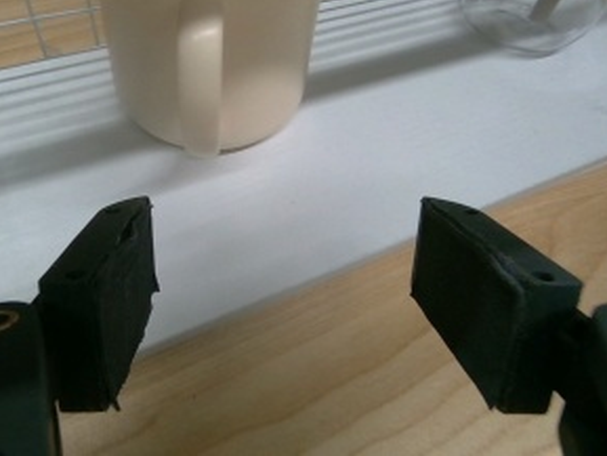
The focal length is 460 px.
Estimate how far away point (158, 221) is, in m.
0.176
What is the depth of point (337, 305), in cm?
17.7
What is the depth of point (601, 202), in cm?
21.4
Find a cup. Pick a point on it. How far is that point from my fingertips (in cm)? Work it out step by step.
Where the fingertips would meet: at (278, 234), depth ≈ 11.4 cm
Cup: at (211, 11), depth ≈ 11.9 cm
Forward = object depth − fingertip depth = 11.9 − 11.4 = 0.5 cm
Right of the fingertips ≈ -1.7 cm
Down from the fingertips ≈ -5.8 cm
Total distance = √(forward² + right² + down²) = √(0.5² + (-1.7)² + (-5.8)²) = 6.1 cm
